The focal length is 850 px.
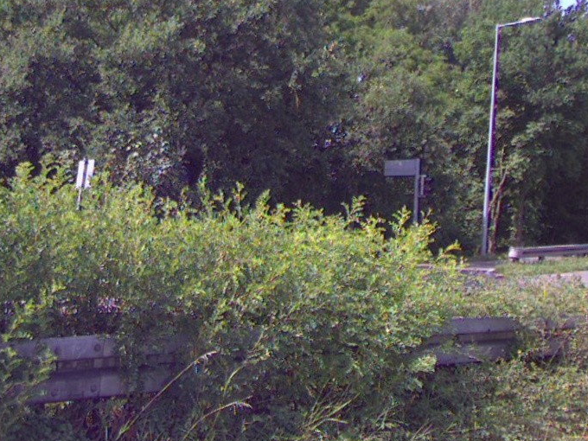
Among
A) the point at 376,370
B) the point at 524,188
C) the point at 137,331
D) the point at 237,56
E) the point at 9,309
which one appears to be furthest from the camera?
the point at 524,188

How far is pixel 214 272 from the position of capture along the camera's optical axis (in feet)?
14.9

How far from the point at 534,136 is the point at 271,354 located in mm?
34159

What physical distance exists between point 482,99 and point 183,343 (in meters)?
36.3

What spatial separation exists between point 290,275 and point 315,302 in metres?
0.27

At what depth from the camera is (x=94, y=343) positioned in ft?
13.1

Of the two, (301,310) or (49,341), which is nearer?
(49,341)

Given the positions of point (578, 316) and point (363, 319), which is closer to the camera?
point (363, 319)

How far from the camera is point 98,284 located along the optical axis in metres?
4.12

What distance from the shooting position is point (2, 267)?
357cm

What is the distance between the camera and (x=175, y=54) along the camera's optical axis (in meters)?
20.7

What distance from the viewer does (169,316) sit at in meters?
4.32

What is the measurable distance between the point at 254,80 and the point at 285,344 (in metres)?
18.1

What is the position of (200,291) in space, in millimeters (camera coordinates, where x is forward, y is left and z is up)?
(4378, 481, -352)

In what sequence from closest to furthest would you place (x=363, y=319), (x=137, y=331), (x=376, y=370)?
(x=137, y=331), (x=363, y=319), (x=376, y=370)

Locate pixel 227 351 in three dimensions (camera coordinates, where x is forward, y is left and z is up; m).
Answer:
(4.57, 0.36, -0.67)

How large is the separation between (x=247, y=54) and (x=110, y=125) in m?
4.97

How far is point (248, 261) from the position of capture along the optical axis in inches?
204

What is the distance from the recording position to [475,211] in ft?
123

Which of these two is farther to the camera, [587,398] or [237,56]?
[237,56]

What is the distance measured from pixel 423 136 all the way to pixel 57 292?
2732 centimetres

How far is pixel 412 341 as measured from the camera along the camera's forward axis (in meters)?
5.21

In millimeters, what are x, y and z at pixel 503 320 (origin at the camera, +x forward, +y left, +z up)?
(6342, -1380, -659)
